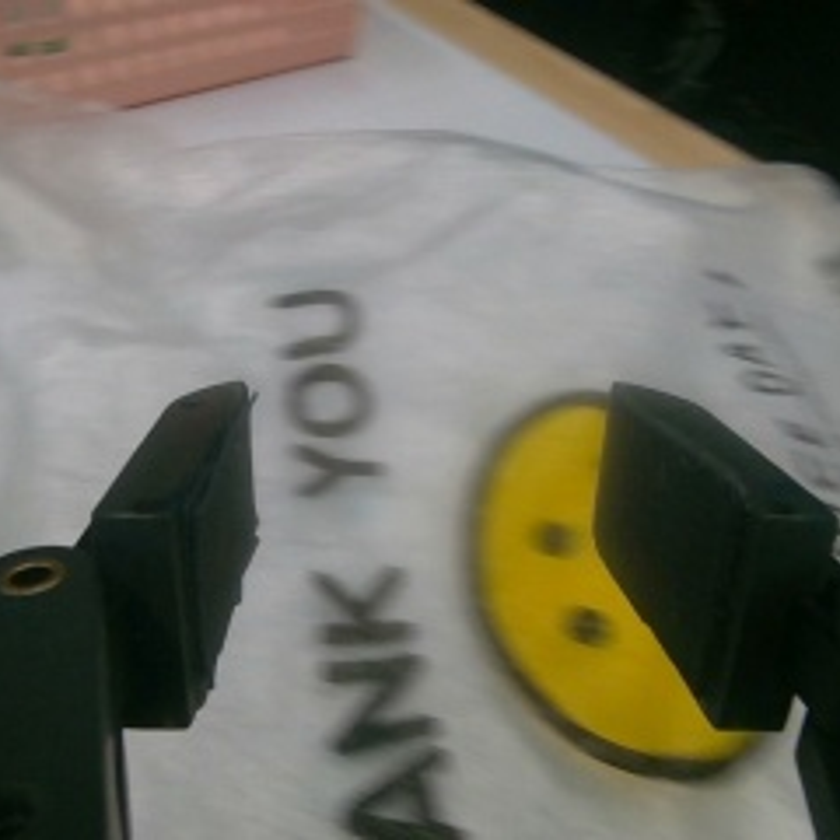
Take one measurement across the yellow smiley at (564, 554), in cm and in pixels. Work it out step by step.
Physical size ≈ 10.3 cm
Opposite edges: (512, 439), (659, 764)
Size in the image = √((659 - 512)² + (764 - 439)²) = 357 px
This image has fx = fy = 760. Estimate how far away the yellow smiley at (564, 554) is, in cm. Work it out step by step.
Depth = focal length · physical size / size in the image = 760 · 10.3 / 357 = 21.9 cm
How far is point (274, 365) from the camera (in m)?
0.275
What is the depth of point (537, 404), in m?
0.261
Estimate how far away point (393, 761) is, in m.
0.193
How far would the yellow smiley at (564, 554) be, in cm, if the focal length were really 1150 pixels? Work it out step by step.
Depth = focal length · physical size / size in the image = 1150 · 10.3 / 357 = 33.2 cm
